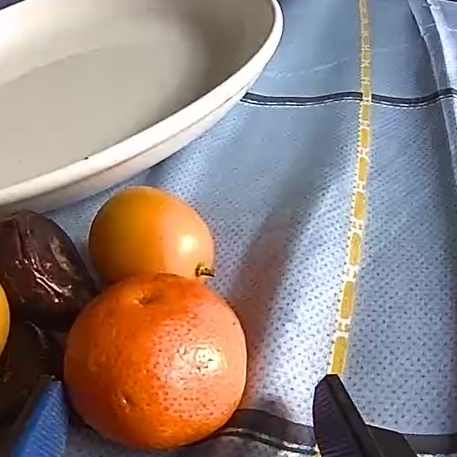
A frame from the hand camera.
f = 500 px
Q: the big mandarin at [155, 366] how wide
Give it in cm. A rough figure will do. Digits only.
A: 4
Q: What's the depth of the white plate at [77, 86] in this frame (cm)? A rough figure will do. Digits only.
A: 27
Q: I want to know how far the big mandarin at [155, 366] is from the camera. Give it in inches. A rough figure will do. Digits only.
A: 4
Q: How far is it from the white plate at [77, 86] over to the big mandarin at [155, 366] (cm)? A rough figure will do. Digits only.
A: 21
